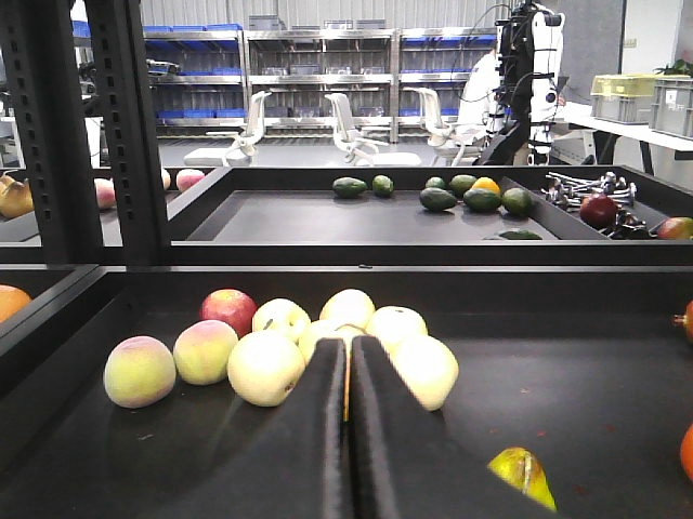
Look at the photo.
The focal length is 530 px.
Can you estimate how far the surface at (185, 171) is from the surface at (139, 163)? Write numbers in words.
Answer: thirty-one inches
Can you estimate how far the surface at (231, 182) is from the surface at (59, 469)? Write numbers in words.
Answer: forty-four inches
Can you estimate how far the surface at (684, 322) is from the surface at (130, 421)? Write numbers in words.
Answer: twenty-seven inches
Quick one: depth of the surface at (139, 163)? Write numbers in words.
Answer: thirty-two inches
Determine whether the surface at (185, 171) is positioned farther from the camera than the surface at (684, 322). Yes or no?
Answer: yes
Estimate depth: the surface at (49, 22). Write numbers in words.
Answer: thirty-one inches
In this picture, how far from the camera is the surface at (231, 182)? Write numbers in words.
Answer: sixty-two inches
